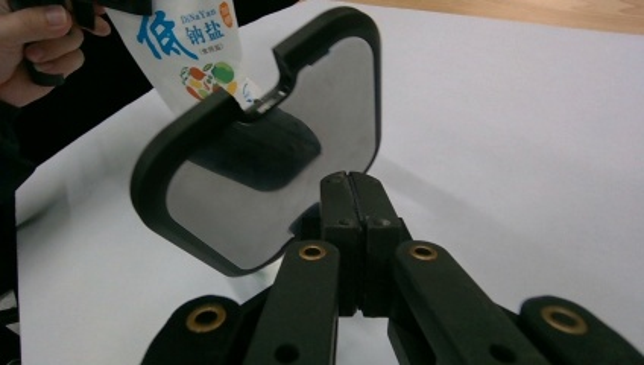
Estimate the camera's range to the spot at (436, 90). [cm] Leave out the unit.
29.1
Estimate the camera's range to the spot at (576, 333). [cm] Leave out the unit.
5.2
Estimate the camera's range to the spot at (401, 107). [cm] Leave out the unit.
29.2
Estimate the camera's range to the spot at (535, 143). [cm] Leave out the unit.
22.3
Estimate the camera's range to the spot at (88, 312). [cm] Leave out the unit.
25.8
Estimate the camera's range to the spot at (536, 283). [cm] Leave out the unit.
17.0
